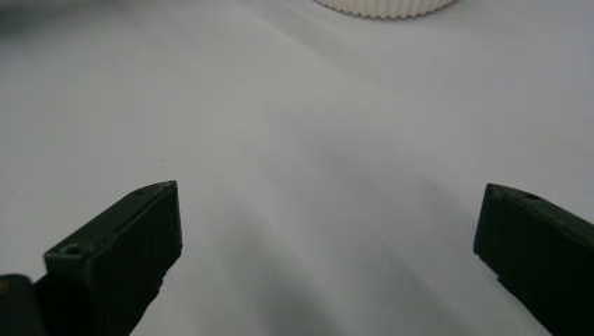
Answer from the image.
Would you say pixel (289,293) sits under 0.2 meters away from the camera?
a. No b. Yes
b. Yes
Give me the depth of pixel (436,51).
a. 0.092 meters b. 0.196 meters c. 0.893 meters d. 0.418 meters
b. 0.196 meters
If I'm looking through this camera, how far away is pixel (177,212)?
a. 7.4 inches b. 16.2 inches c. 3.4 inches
c. 3.4 inches
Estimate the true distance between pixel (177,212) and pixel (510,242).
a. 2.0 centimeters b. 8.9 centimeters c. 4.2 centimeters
b. 8.9 centimeters
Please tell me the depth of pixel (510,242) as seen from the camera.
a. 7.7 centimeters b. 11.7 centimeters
a. 7.7 centimeters
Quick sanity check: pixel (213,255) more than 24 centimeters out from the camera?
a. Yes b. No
b. No
